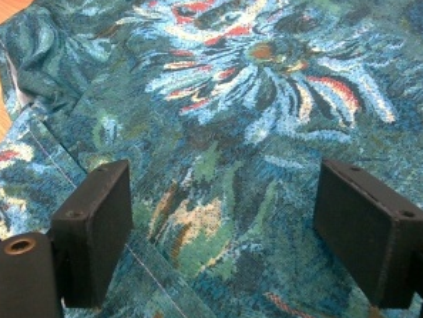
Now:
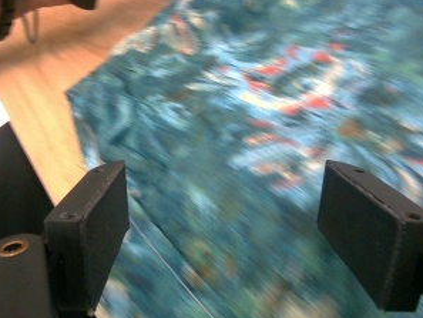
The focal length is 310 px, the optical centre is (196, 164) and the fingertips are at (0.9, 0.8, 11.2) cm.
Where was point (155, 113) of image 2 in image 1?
[84, 49]
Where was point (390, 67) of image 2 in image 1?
out of view
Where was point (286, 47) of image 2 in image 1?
out of view
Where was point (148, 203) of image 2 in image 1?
[55, 125]
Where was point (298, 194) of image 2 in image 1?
[202, 113]
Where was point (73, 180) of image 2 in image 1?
out of view
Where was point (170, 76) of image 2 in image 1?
[100, 14]
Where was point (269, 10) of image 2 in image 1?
out of view
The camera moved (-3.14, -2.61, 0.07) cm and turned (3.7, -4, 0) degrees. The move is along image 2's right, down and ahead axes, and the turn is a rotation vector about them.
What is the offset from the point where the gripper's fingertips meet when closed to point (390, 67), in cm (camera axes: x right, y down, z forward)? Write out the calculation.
Same point in image 1: out of view, so can't triangulate
Depth by eye ≈ 15.8 cm
Right of the camera = (x - centre x) × depth / focal length = (390 - 196) × 15.8 / 310 = 9.9 cm
Down from the camera = (y - centre y) × depth / focal length = (67 - 164) × 15.8 / 310 = -4.9 cm
From the fingertips = (right, down, depth) - fingertips = (9.9, -4.9, 15.8) - (0.9, 0.8, 11.2) = (9.0, -5.7, 4.6) cm
If I closed now, would that point be between the fingertips? no
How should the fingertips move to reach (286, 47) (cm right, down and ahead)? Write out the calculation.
Same point in image 1: out of view, so can't triangulate
Depth by eye ≈ 18.9 cm
Right of the camera = (x - centre x) × depth / focal length = (286 - 196) × 18.9 / 310 = 5.5 cm
Down from the camera = (y - centre y) × depth / focal length = (47 - 164) × 18.9 / 310 = -7.1 cm
From the fingertips = (right, down, depth) - fingertips = (5.5, -7.1, 18.9) - (0.9, 0.8, 11.2) = (4.6, -7.9, 7.7) cm
If I closed now, would that point be between the fingertips? no
